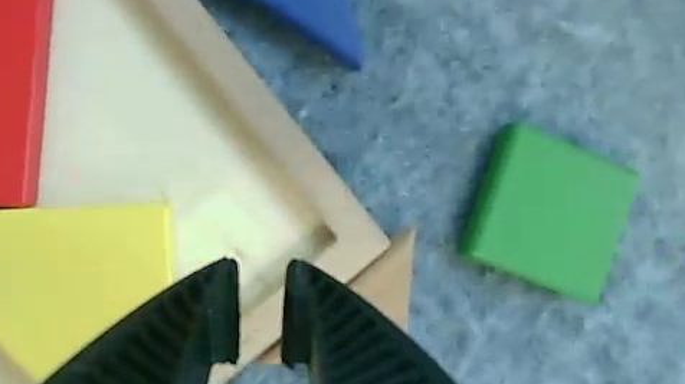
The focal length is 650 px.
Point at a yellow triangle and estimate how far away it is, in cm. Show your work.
Location: (42, 278)
Endpoints: (21, 210), (27, 371)
Apparent span = √((27 − 21)² + (371 − 210)²) = 161 px
True span ≈ 3.7 cm
Depth = focal length × true span ÷ apparent span = 650 × 3.7 ÷ 161 = 14.9 cm
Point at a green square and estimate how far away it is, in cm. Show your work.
Location: (547, 220)
Endpoints: (480, 185), (618, 237)
Apparent span = √((618 − 480)² + (237 − 185)²) = 147 px
True span ≈ 3.6 cm
Depth = focal length × true span ÷ apparent span = 650 × 3.6 ÷ 147 = 15.9 cm
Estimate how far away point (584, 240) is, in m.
0.16
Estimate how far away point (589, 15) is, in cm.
17.0
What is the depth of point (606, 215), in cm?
16.0
